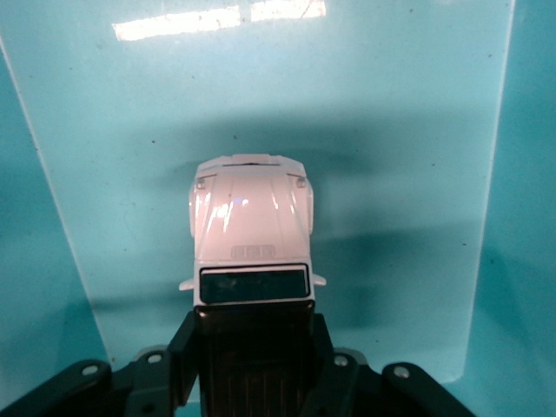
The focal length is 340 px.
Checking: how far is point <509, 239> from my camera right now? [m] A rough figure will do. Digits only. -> 0.16
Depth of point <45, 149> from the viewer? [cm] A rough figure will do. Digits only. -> 16
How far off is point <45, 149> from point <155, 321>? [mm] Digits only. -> 106
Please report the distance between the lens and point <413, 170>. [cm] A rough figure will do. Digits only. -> 16
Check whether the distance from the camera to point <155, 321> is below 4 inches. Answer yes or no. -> No
